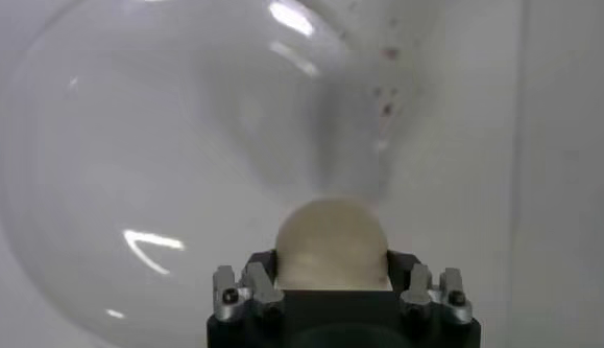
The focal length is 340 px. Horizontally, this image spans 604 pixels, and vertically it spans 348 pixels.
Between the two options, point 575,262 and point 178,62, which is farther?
point 575,262

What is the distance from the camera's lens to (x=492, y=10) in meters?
0.345

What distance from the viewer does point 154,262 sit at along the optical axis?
0.302 metres

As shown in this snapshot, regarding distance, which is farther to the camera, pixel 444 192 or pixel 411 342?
pixel 444 192

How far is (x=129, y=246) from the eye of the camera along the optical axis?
29.8cm

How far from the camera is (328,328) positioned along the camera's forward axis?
0.136m

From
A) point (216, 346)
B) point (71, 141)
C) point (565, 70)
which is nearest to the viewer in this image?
point (216, 346)

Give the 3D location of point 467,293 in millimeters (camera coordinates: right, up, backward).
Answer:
(178, -127, -356)

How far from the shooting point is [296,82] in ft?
1.015

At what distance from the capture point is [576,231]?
34.0cm

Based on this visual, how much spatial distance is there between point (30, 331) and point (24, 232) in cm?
8.4

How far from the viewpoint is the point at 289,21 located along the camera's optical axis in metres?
0.296

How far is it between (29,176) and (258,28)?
0.218 m

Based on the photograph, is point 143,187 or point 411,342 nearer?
point 411,342

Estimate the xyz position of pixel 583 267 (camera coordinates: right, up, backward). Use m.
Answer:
(0.295, -0.097, -0.341)

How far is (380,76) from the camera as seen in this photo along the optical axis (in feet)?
1.079

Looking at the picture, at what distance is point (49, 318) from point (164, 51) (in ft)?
0.796

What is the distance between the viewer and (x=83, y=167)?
28.8 cm

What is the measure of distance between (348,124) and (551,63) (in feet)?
0.736

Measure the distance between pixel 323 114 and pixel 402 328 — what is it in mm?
213

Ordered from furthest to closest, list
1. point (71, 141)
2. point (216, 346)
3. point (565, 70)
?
point (565, 70) > point (71, 141) > point (216, 346)

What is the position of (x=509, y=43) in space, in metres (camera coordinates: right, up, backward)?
(0.219, 0.138, -0.350)

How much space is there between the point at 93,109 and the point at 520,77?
1.352ft
